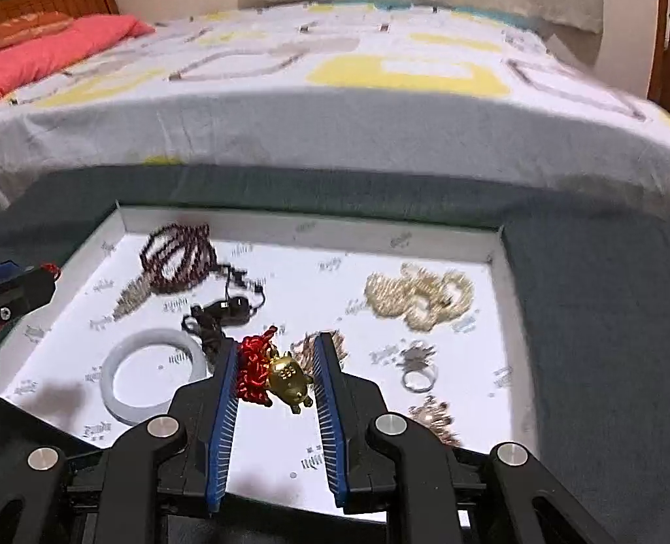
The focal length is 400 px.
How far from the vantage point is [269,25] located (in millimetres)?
1017

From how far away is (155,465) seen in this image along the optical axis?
6.4cm

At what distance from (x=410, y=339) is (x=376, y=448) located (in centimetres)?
17.5

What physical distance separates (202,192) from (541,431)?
39.1cm

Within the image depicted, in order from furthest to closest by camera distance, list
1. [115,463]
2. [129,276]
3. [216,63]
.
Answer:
[216,63] > [129,276] > [115,463]

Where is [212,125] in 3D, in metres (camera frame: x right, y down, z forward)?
(-0.153, -0.187, 0.470)

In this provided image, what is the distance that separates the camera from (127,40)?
1.22 m

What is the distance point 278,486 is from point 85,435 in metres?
0.12

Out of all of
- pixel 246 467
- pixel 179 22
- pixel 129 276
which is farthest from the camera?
pixel 179 22

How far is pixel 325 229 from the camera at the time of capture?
0.999 feet

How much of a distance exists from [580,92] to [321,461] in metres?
0.59

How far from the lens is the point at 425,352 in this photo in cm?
23.9

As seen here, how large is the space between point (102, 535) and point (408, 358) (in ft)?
0.68

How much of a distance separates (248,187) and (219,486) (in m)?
0.38

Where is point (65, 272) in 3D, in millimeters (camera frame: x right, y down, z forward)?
(-209, 3, 262)

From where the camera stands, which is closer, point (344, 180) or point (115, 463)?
point (115, 463)

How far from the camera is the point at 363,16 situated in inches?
44.66

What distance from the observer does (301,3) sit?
150.8cm

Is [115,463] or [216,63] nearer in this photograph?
[115,463]

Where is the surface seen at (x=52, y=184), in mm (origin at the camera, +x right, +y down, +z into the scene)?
(-409, -126, 470)

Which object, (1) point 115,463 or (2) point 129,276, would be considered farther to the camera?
(2) point 129,276

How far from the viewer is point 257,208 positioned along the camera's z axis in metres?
0.30

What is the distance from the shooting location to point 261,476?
7.11 inches
